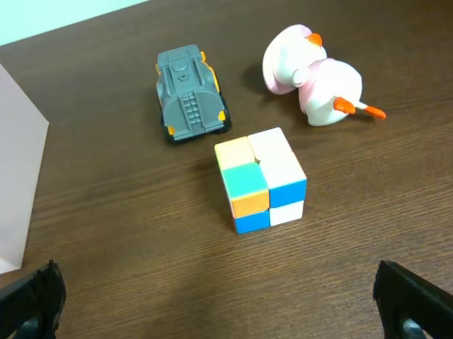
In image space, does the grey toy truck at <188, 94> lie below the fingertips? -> no
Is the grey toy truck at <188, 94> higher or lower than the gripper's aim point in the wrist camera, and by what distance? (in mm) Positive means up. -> 24
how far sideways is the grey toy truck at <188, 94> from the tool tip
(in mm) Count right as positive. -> -19
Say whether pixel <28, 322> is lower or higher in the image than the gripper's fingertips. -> lower
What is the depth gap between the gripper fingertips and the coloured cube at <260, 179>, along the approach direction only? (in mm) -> 104
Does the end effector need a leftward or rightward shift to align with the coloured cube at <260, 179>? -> right
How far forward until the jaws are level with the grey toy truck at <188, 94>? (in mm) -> 173
